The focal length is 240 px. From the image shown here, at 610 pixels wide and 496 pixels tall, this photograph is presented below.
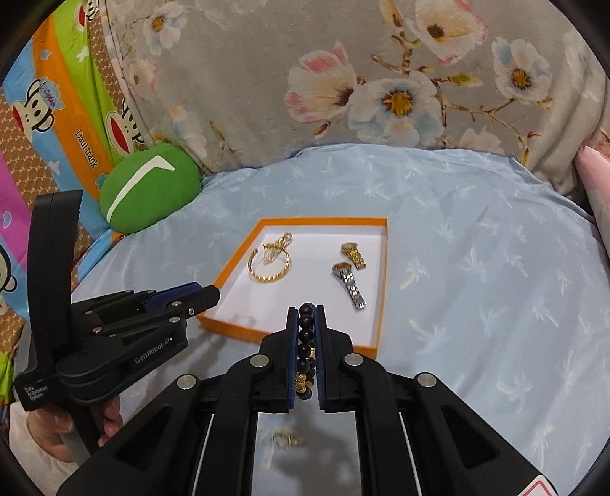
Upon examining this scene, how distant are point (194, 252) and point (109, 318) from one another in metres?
0.30

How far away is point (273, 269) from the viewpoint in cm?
33.5

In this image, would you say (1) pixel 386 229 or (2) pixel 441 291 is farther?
(1) pixel 386 229

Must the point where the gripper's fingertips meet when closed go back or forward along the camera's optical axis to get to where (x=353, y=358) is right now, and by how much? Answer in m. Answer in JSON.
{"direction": "back", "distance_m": 0.052}

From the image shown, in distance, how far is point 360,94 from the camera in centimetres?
41.8

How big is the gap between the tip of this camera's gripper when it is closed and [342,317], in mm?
133

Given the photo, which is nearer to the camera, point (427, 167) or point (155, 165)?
point (427, 167)

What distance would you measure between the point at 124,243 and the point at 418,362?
0.74 metres

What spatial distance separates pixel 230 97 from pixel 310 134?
233 mm

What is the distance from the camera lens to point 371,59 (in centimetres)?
34.0

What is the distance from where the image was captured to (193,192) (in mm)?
643

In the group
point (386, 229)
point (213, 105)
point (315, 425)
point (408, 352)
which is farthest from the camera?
point (213, 105)

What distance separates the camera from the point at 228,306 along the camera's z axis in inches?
11.67

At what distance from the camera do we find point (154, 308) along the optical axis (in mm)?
160

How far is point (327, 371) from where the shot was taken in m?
0.07

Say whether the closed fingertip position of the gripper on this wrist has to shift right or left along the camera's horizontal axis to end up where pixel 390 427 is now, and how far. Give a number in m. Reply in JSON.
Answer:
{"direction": "right", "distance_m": 0.021}

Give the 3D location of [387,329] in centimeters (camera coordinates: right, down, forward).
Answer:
(8.5, 7.6, 22.9)

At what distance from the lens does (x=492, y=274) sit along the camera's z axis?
0.782 feet

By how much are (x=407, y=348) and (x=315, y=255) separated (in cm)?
18.7

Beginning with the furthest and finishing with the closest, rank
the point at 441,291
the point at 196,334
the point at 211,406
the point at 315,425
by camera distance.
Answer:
1. the point at 196,334
2. the point at 441,291
3. the point at 315,425
4. the point at 211,406

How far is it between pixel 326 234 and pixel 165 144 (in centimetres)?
67.8

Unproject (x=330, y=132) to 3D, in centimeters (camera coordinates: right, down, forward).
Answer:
(6.0, -30.3, 52.0)

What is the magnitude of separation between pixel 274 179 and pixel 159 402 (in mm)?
553

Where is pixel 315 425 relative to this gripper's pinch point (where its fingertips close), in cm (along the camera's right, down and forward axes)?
(0.7, 11.1, 3.8)

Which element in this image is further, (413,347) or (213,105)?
(213,105)

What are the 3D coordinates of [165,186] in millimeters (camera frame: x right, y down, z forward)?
(-420, -211, 591)

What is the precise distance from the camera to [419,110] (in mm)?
400
